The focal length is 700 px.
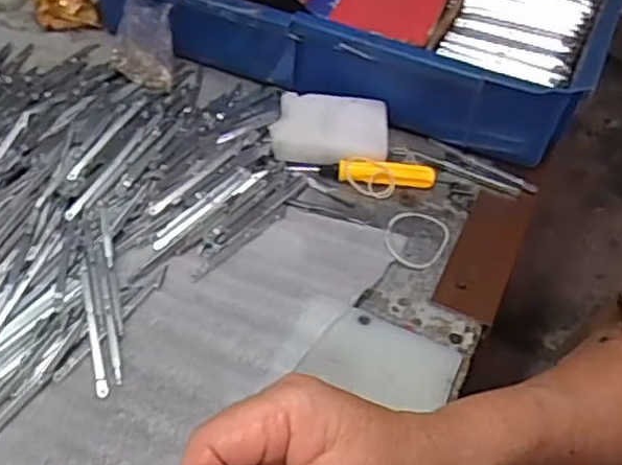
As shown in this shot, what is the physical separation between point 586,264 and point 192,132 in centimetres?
98.5

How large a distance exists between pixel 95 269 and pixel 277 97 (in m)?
0.223

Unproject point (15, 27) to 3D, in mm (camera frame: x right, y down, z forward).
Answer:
(-267, -185, 612)

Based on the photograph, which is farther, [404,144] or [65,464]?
[404,144]

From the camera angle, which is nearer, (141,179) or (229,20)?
(141,179)

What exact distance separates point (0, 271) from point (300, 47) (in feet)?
0.888

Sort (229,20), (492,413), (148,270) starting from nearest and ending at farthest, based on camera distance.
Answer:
(492,413)
(148,270)
(229,20)

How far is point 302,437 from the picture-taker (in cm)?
25.2

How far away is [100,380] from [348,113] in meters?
0.267

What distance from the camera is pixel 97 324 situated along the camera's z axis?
1.277ft

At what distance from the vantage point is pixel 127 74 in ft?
1.821

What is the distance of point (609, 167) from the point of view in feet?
4.849

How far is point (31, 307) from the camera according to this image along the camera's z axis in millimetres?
390

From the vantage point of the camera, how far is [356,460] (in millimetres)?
250

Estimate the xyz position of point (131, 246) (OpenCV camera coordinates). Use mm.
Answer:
(-113, 8, 432)

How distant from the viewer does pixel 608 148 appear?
4.953ft

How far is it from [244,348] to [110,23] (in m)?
0.372

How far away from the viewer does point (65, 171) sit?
443mm

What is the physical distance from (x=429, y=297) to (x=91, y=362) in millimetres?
203

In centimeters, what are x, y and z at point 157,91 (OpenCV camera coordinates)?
(-12.4, -11.4, 55.5)

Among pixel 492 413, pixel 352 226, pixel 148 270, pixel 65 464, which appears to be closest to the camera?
pixel 492 413

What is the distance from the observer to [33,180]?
434mm
